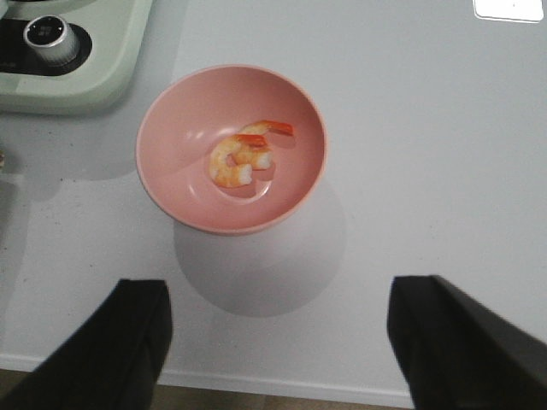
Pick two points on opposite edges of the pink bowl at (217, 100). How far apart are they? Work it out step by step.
Physical span ≈ 13.2 cm
Opposite edges: (136, 149), (326, 149)
Span in the image = 326 - 136 = 190 px
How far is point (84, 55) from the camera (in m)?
0.32
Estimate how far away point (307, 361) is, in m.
0.29
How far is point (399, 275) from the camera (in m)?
0.32
